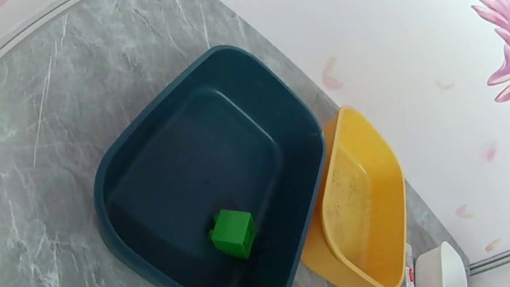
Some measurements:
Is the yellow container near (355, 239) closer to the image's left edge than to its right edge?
No.
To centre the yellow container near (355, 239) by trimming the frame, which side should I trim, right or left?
Left.
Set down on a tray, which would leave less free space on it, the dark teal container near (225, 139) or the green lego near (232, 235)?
The dark teal container.
